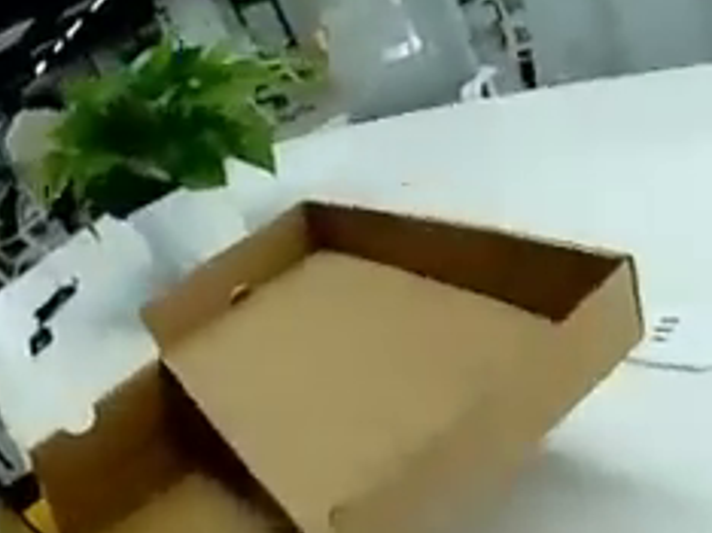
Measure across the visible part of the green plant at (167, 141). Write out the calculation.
Real size ≈ 20.6 cm
Edge pixels: (155, 198), (188, 46)
Size in the image = √((188 − 155)² + (198 − 46)²) = 156 px
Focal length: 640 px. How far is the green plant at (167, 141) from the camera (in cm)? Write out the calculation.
Distance = focal length × real size ÷ size in the image = 640 × 20.6 ÷ 156 = 84.5 cm
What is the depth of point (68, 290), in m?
1.245
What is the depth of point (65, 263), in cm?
162.7
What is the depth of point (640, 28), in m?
0.839
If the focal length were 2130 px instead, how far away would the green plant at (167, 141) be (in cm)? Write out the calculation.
Distance = focal length × real size ÷ size in the image = 2130 × 20.6 ÷ 156 = 281.3 cm
